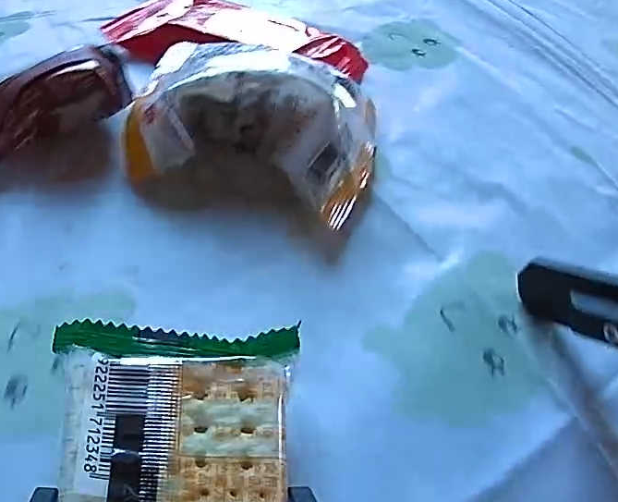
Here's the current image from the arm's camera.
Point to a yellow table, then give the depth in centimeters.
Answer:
The camera can't see the yellow table from here.
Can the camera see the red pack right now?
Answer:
yes
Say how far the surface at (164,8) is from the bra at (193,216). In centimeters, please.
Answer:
The camera can't see the bra from here.
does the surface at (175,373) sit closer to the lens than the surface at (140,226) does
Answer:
yes
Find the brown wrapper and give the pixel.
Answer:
(50,102)
